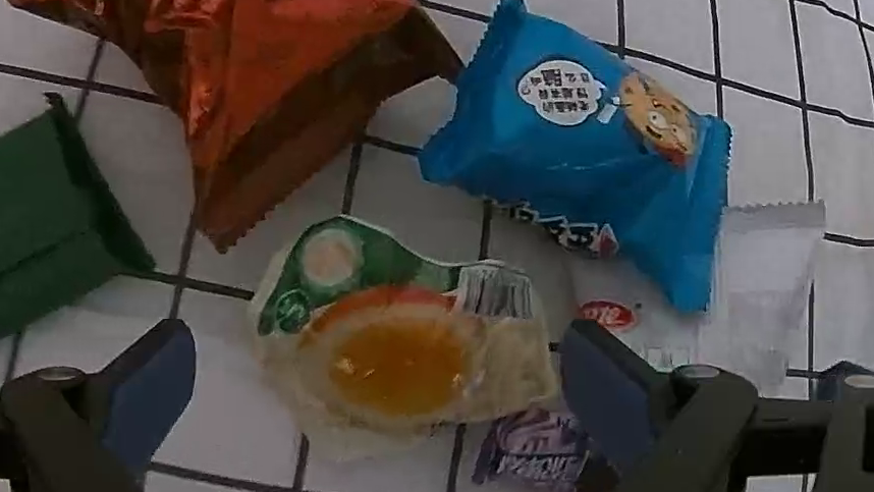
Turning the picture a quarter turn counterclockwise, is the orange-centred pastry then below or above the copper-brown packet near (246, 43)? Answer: Above
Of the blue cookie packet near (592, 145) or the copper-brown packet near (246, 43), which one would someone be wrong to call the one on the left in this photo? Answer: The blue cookie packet
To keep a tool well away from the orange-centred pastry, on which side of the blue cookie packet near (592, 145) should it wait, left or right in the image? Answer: Right
